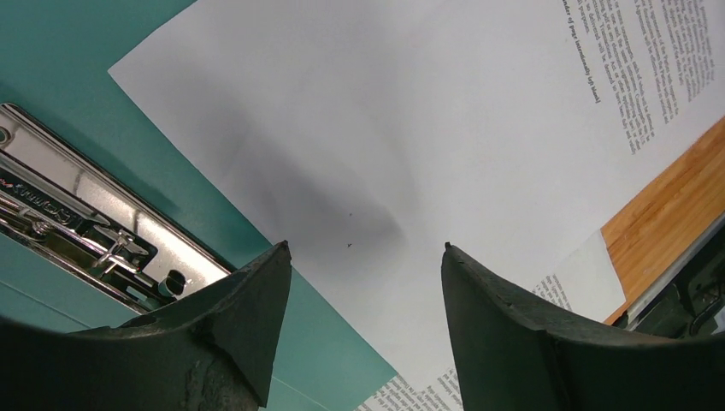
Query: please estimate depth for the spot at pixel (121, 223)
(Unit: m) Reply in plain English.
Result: The spot at pixel (121, 223) appears at a camera distance of 0.133 metres.
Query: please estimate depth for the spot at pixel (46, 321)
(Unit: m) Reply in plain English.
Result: The spot at pixel (46, 321) appears at a camera distance of 0.136 metres.
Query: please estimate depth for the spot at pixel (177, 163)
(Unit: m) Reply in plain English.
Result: The spot at pixel (177, 163) appears at a camera distance of 0.135 metres.
